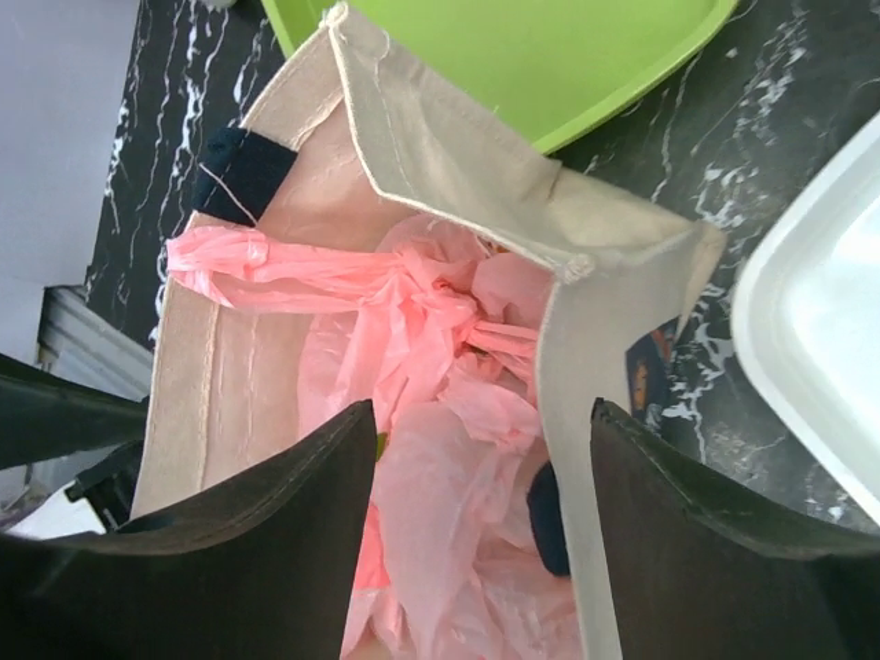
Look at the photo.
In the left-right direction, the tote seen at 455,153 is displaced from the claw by 0.01 m left.
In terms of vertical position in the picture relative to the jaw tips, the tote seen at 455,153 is further up.
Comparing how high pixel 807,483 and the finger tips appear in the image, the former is lower.
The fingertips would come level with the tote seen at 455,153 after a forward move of 0.14 m.
